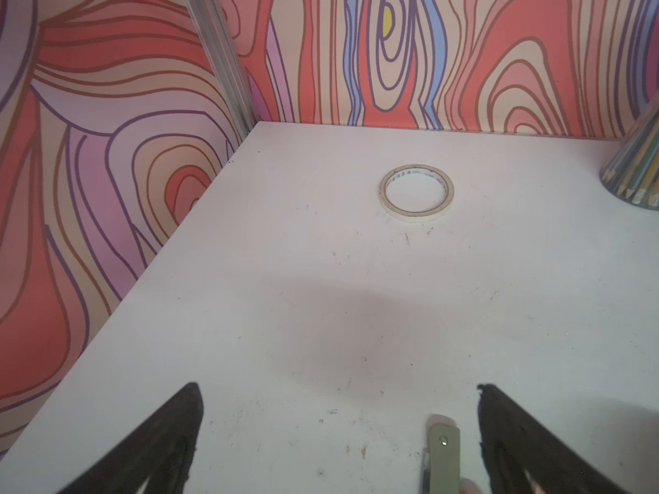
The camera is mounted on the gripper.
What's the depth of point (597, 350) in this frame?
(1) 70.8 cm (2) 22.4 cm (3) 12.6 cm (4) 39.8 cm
2
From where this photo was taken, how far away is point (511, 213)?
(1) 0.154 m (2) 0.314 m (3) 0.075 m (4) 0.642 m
2
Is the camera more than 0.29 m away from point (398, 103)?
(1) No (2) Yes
2
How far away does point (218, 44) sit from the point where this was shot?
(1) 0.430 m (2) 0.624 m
1
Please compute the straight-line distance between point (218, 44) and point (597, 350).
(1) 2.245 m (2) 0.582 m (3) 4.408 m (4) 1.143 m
2
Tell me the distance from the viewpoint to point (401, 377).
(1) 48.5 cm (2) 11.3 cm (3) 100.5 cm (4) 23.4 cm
4
